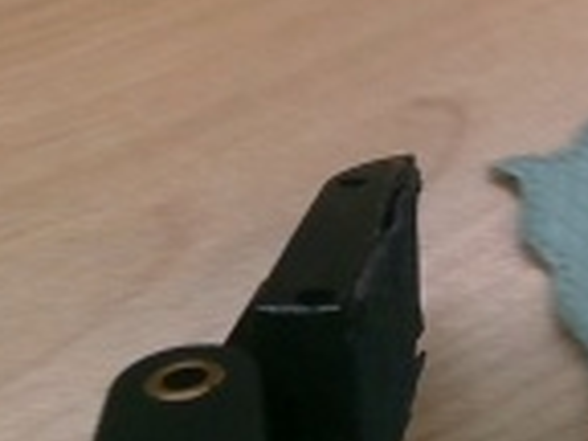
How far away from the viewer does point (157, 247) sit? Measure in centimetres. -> 13.0
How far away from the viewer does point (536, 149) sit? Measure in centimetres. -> 12.4
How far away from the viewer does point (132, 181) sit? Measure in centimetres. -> 13.5
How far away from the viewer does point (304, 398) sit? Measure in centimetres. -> 7.4
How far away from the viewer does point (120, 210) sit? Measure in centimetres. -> 13.4
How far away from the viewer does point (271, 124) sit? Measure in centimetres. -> 13.5
